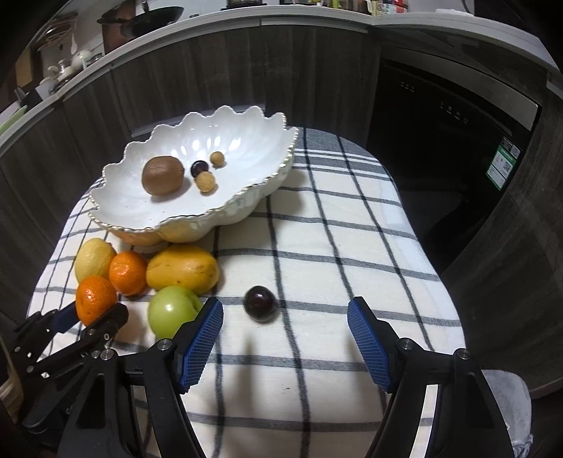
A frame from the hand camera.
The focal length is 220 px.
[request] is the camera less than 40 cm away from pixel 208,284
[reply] yes
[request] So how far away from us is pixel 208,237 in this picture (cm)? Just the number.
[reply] 22.9
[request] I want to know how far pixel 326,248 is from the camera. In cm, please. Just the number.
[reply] 21.6
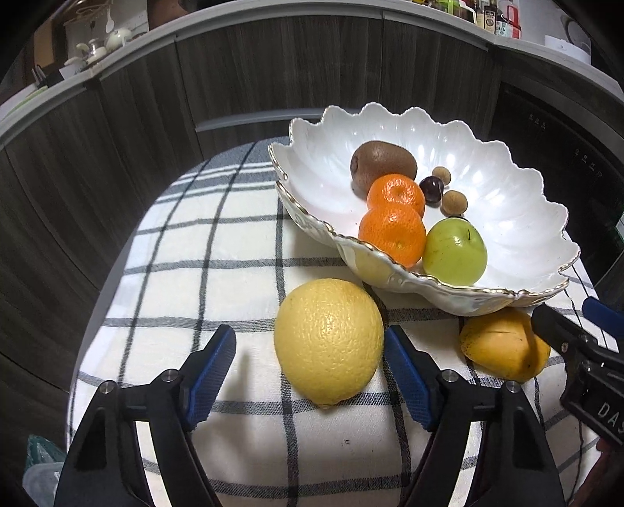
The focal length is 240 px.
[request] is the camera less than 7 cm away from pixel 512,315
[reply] no
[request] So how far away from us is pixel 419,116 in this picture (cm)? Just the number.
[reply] 24.8
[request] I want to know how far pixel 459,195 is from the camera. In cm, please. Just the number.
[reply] 18.8
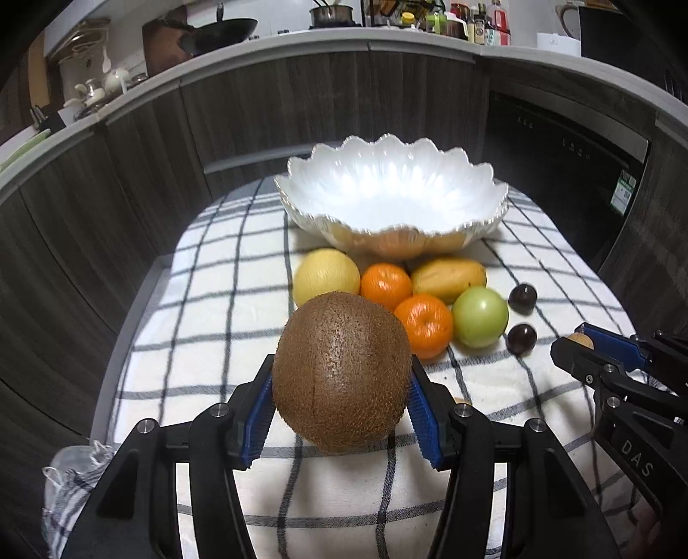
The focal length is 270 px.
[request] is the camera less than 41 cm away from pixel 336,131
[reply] no
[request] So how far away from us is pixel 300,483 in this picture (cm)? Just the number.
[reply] 13.8
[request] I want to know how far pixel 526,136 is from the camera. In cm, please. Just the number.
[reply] 50.6
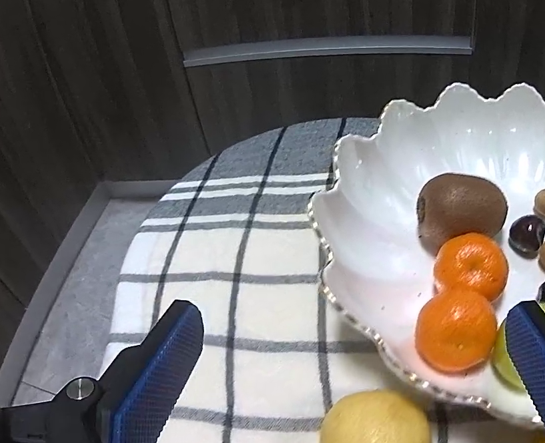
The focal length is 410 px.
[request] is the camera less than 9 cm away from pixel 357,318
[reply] no
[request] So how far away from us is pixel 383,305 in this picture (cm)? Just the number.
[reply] 24.7
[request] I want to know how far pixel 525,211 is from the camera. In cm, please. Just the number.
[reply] 28.2
